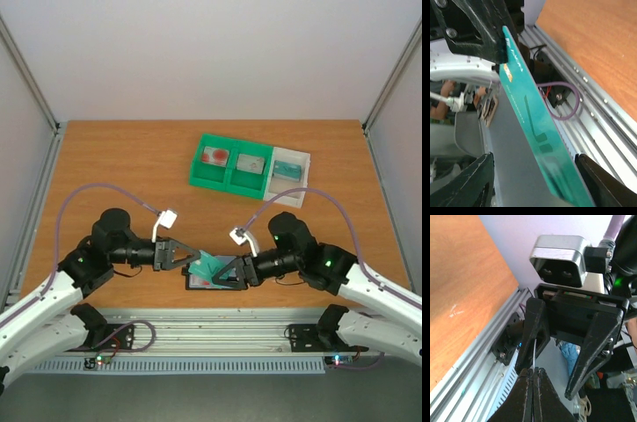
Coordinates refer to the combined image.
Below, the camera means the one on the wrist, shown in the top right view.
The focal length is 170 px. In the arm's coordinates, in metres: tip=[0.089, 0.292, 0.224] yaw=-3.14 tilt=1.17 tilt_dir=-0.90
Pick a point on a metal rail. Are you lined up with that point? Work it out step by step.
Metal rail: pixel (603, 112)
Going straight down, the gripper lands at: (538, 162)
Gap right in the image ≈ -0.095 m, ignoring height (the point only appears right of the landing spot because of the viewpoint)
Gap up in the image ≈ 0.090 m
Image right, in the arm's axes = (cos(yaw), sin(yaw)) = (cos(-3.14), sin(-3.14)) = (-1.000, -0.002)
Image up, in the arm's axes = (-sin(yaw), cos(yaw)) = (0.002, -1.000)
Move = gap right × image right + gap up × image up = -0.095 × (-1.000, -0.002) + 0.090 × (0.002, -1.000) = (0.095, -0.090) m
Target = tip + move = (0.089, 0.292) + (0.095, -0.090) = (0.184, 0.202) m
Length of the move = √(0.095² + (-0.090)²) = 0.131 m
Lined up (within 0.02 m)? 0.131 ≥ 0.02, so no
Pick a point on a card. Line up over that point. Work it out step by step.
Card: pixel (525, 95)
Going straight down, the gripper lands at: (538, 162)
Gap right in the image ≈ 0.020 m, ignoring height (the point only appears left of the landing spot because of the viewpoint)
Gap up in the image ≈ 0.030 m
Image right, in the arm's axes = (cos(yaw), sin(yaw)) = (cos(-3.14), sin(-3.14)) = (-1.000, -0.002)
Image up, in the arm's axes = (-sin(yaw), cos(yaw)) = (0.002, -1.000)
Move = gap right × image right + gap up × image up = 0.020 × (-1.000, -0.002) + 0.030 × (0.002, -1.000) = (-0.020, -0.030) m
Target = tip + move = (0.089, 0.292) + (-0.020, -0.030) = (0.069, 0.262) m
Length of the move = √((-0.020)² + (-0.030)²) = 0.036 m
Lined up before the move (within 0.02 m)? 0.036 ≥ 0.02, so no
